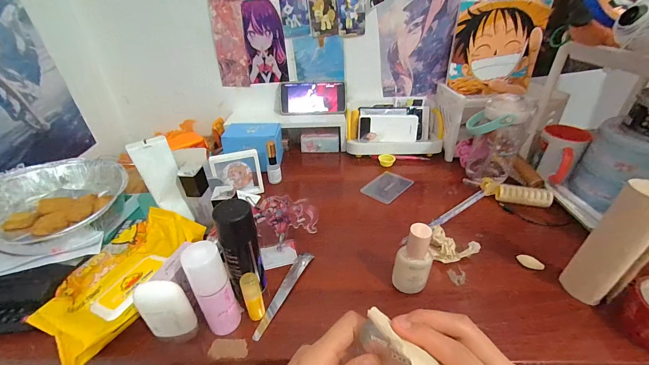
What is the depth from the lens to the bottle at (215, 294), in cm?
32.5
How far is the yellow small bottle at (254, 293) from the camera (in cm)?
35.4
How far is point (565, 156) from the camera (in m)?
0.548
